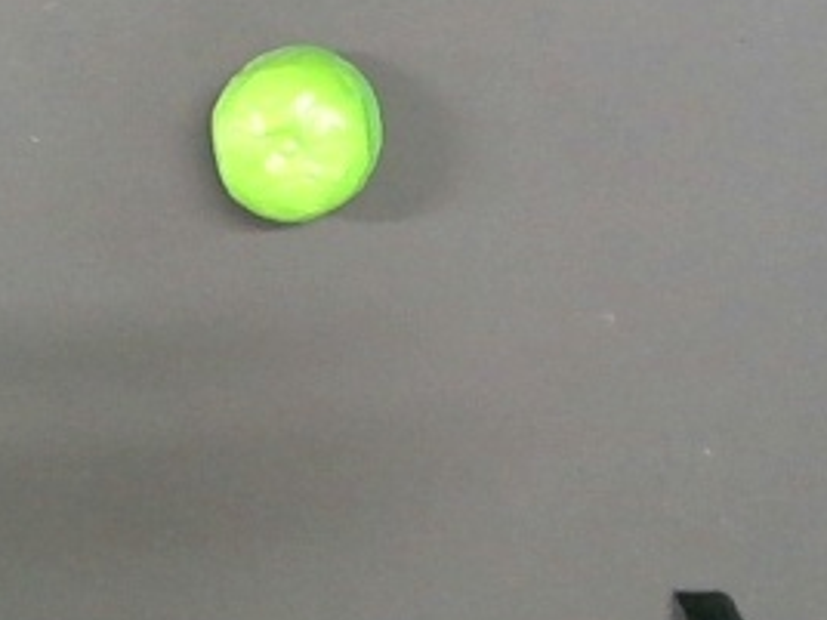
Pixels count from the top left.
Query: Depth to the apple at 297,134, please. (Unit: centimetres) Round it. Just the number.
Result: 50
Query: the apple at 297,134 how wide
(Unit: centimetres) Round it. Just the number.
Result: 7
